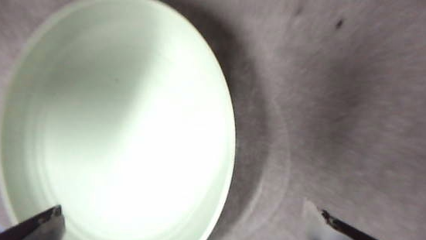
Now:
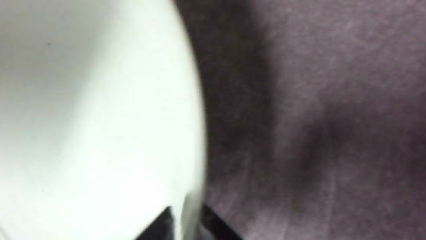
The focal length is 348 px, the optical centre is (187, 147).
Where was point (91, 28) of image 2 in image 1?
[132, 67]
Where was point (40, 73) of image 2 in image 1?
[95, 98]
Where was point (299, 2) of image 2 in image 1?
[259, 48]
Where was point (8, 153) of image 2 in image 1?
[66, 154]
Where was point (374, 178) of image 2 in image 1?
[308, 146]
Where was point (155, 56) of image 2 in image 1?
[174, 82]
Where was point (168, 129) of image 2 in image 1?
[183, 127]
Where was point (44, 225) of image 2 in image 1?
[91, 204]
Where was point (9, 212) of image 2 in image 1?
[64, 198]
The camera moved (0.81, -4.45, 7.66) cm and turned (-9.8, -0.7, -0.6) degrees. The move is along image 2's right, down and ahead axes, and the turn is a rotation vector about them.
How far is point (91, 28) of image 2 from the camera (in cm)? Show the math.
In image 1: (132, 67)
Lens distortion: small
Corrected for the turn = (132, 67) rotated by (9.8, 0.7, 0.6) degrees = (135, 1)
Disparity in x = 135 - 91 = 44 px
Pixels from centre = 135 - 187 = -52 px
Depth = (focal length * move right - pixels from centre * move ahead) / disparity = (348 * 0.81 - (-52) * 7.66) / 44 = (281.88 - (-398.32)) / 44 = 680.2 / 44 = 15.5 cm
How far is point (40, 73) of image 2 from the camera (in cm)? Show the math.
In image 1: (95, 98)
Lens distortion: small
Corrected for the turn = (95, 98) rotated by (9.8, 0.7, 0.6) degrees = (97, 34)
Disparity in x = 97 - 40 = 57 px
Pixels from centre = 97 - 187 = -90 px
Depth = (focal length * move right - pixels from centre * move ahead) / disparity = (348 * 0.81 - (-90) * 7.66) / 57 = (281.88 - (-689.4)) / 57 = 971.28 / 57 = 17.0 cm
